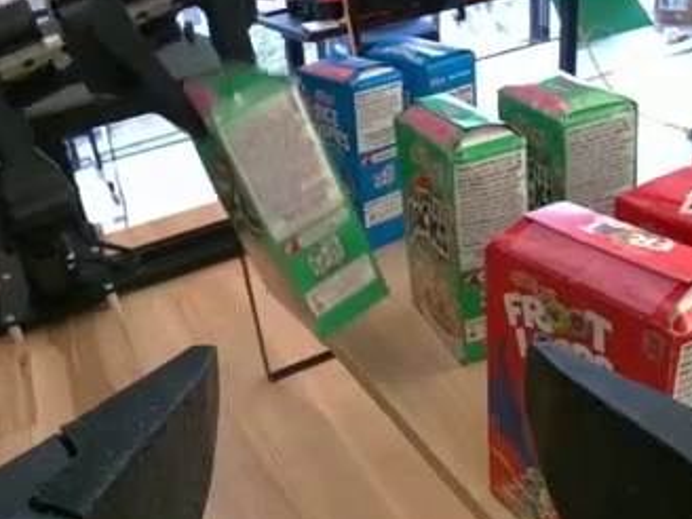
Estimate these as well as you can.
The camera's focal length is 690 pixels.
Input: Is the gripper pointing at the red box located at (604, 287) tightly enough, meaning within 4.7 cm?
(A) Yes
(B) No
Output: B
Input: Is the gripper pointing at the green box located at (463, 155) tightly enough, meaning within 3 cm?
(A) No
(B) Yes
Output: A
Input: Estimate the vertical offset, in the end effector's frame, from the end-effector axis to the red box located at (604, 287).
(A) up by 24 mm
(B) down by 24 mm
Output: B
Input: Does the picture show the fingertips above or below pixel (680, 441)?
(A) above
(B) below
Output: A
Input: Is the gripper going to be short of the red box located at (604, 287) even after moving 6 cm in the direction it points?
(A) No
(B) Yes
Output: B
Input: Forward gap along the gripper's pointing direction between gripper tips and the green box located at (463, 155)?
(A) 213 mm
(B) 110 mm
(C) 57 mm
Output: A
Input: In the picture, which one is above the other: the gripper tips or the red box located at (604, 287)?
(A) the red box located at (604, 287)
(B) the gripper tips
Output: A
